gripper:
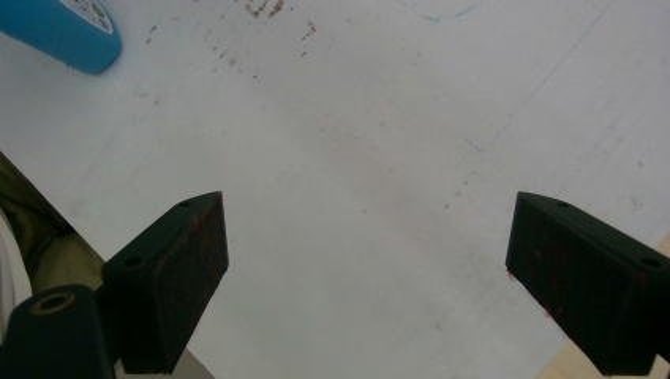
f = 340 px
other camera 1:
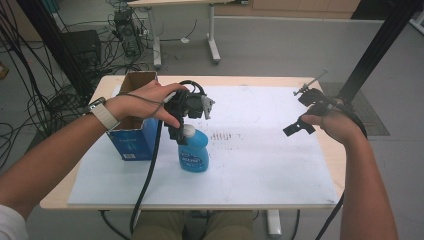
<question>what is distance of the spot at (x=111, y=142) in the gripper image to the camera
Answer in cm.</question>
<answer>31.5</answer>
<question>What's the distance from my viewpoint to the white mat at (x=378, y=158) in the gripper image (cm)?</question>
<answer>28.4</answer>
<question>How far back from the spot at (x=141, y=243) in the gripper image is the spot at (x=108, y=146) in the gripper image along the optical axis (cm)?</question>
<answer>24.5</answer>
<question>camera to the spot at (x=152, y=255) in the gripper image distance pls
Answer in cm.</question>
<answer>6.5</answer>
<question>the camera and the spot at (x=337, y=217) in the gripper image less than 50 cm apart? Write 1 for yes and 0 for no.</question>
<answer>1</answer>
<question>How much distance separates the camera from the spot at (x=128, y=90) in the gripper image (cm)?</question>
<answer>31.6</answer>
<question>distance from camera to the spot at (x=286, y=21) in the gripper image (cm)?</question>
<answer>30.2</answer>
